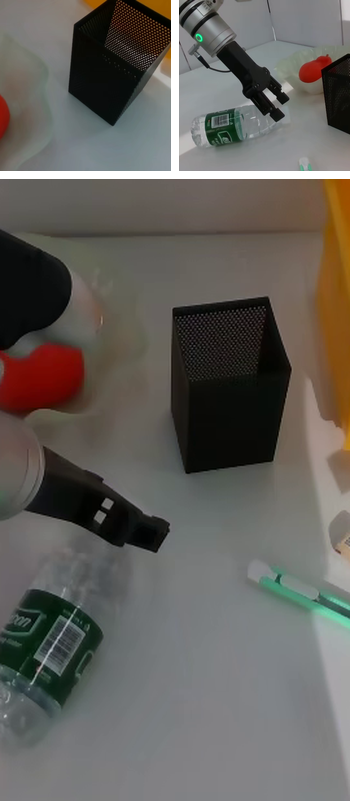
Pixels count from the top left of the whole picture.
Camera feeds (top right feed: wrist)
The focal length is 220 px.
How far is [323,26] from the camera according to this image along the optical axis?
0.703 meters

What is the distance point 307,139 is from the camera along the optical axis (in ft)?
1.191

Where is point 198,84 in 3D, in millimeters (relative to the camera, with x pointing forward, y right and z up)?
(704, -213, 3)

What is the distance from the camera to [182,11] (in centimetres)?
30.2

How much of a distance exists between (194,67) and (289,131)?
59.9 cm

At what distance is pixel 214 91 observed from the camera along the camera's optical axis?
627 mm

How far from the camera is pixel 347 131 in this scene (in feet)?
1.159

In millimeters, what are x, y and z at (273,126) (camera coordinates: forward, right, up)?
(412, 18, -79)

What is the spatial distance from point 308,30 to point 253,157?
553 millimetres

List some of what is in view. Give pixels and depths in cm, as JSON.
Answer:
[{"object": "fruit plate", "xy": [291, 64], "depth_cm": 59.2}]

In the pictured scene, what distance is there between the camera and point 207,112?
0.526 metres

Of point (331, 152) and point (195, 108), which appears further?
point (195, 108)

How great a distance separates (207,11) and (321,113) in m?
0.274

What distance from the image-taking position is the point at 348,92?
1.032 ft

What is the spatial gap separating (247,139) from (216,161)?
65 mm

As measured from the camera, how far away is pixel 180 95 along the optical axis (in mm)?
653

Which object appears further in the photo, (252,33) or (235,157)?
(252,33)

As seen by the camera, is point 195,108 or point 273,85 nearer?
point 273,85
